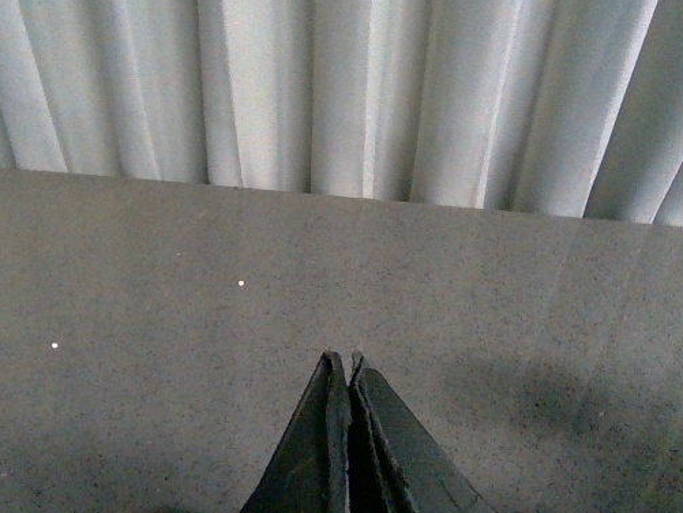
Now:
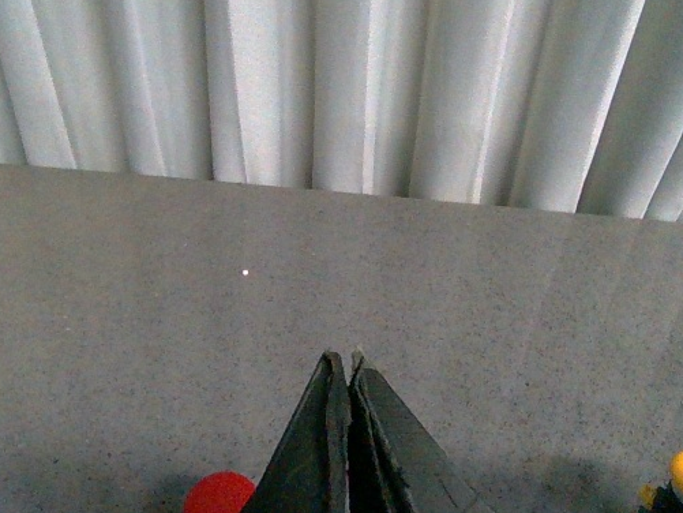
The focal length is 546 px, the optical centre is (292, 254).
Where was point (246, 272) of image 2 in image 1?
[241, 282]
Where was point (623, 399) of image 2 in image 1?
[638, 420]
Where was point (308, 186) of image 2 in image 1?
[307, 190]
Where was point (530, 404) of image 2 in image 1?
[541, 426]
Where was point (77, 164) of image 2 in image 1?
[67, 167]
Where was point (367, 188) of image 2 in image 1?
[367, 193]
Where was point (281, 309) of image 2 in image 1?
[278, 322]
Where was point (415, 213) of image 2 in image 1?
[417, 219]
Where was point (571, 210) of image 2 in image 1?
[578, 215]
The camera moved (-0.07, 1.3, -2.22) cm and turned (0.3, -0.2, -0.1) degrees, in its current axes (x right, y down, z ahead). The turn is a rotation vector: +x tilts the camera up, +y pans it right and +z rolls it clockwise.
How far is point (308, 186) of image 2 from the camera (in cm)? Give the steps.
Same point in image 1: (307, 190)
Lens distortion: small
Without the rotation = (307, 190) rotated by (-0.3, 0.2, 0.1) degrees = (309, 193)
Shift in y = 193 - 186 = 7 px, too small to triangulate
Estimated depth ~ 75.9 cm
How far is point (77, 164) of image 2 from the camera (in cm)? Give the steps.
Same point in image 1: (67, 167)
Lens distortion: small
Without the rotation = (67, 167) rotated by (-0.3, 0.2, 0.1) degrees = (70, 170)
Shift in x = 70 - 77 = -7 px, too small to triangulate
Estimated depth ~ 77.9 cm
